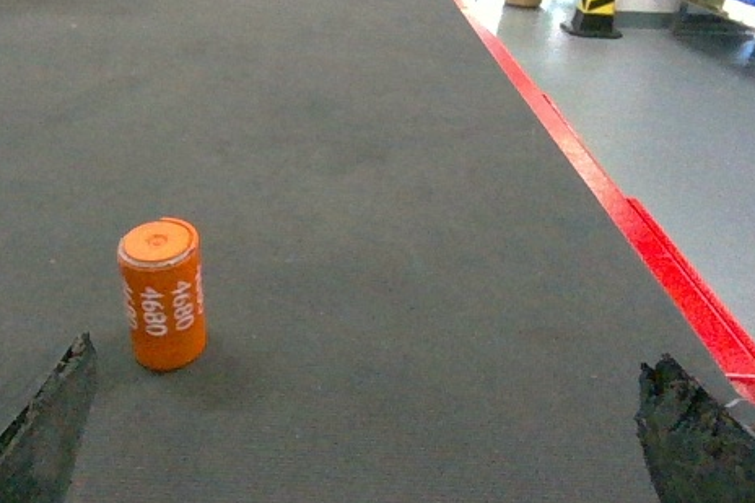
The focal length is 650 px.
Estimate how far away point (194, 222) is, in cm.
51.1
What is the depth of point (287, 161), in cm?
60.3
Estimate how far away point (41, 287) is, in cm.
44.0
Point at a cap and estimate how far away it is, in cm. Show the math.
Location: (160, 241)
Edge pixels: (121, 243), (196, 243)
Apparent size = 196 - 121 = 75 px
Real size ~ 3.9 cm
Distance from the camera = focal length * real size / apparent size = 650 * 3.9 / 75 = 33.8 cm
